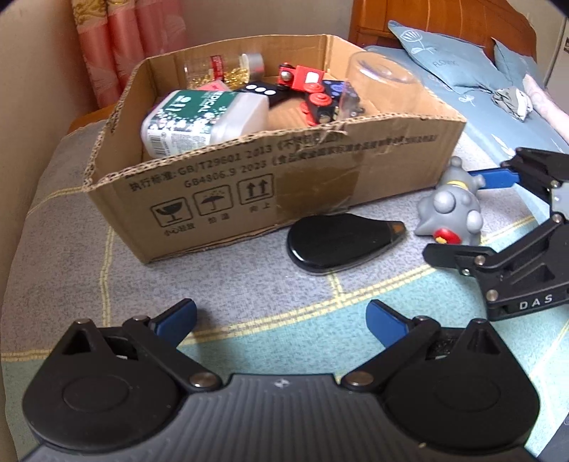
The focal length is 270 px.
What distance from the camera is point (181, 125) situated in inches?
6.24

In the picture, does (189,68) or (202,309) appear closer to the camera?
(202,309)

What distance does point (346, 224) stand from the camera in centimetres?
17.3

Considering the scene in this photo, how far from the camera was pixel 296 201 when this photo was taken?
0.535 feet

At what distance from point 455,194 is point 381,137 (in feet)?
0.238

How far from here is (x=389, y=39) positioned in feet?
2.719

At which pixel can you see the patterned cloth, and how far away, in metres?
(249, 295), 0.158 metres

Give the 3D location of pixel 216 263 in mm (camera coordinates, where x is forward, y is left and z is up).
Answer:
(167, 42, -15)

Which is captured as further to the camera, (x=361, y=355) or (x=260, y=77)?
(x=260, y=77)

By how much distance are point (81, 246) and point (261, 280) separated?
149 mm

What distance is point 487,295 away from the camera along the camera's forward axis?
0.341ft

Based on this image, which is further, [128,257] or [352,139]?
[128,257]

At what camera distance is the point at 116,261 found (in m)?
0.164

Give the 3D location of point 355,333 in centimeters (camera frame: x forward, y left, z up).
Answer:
(14.6, -4.4, -5.6)

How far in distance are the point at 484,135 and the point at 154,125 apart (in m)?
0.741

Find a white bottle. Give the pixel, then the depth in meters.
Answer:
[203,121], 0.158 meters

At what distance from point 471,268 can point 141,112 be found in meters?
0.300

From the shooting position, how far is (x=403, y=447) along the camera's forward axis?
3.5 cm

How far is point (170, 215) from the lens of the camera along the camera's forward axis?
136mm
